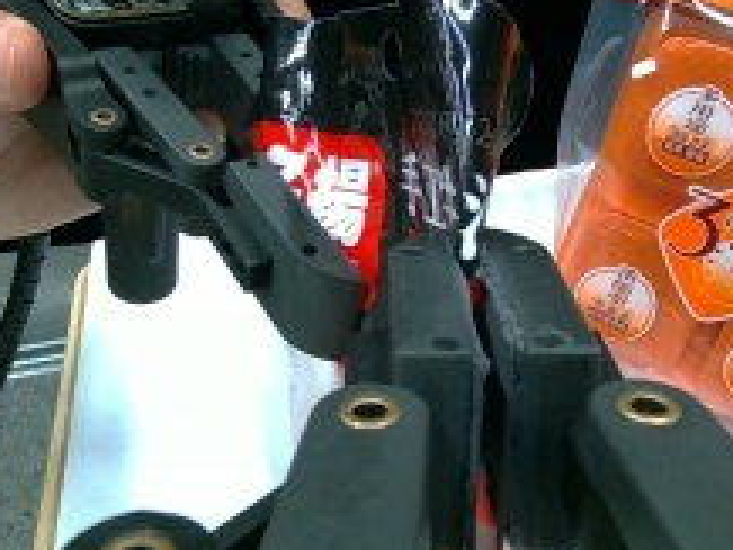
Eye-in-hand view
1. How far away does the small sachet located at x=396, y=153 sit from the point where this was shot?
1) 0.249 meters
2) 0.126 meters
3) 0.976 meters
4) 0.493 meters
2
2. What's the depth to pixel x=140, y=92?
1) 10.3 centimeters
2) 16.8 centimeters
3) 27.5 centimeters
2
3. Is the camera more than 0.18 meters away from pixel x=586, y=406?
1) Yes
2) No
2
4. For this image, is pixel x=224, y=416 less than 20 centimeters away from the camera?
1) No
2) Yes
1
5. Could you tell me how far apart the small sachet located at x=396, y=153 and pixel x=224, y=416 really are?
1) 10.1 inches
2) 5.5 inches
1
